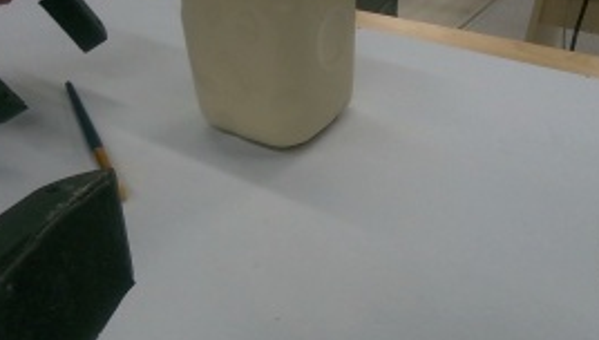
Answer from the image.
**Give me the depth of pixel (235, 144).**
Approximately 30.5 cm.

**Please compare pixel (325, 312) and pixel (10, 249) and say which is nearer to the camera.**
Pixel (10, 249).

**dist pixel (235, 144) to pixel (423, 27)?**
Approximately 30.4 cm.

